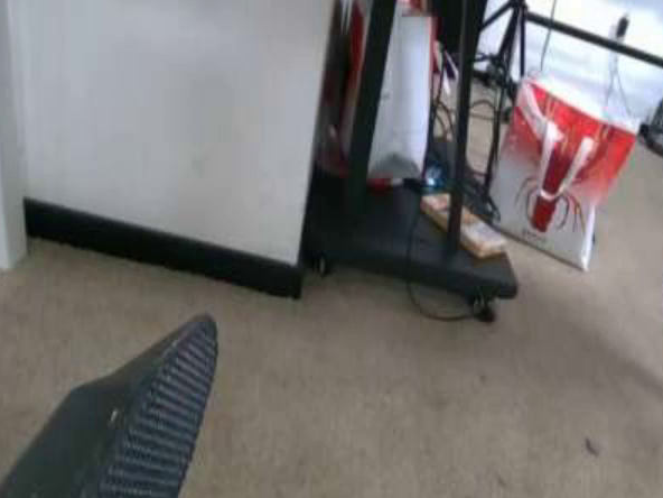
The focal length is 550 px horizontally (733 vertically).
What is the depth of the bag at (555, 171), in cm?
125.1
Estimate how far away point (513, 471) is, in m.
0.76
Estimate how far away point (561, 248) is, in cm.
134.9
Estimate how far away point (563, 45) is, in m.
2.76
